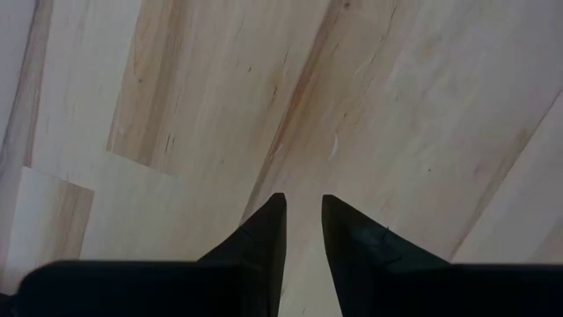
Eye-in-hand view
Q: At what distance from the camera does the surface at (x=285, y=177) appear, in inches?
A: 6.8 in.
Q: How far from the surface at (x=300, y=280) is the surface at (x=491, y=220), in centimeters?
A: 12.8 cm.
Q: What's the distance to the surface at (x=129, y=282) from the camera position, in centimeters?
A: 3.4 cm.
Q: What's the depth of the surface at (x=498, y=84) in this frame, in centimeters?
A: 15.7 cm.
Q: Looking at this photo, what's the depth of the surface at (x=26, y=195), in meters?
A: 0.179 m.
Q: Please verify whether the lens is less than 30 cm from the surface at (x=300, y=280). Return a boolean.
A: True
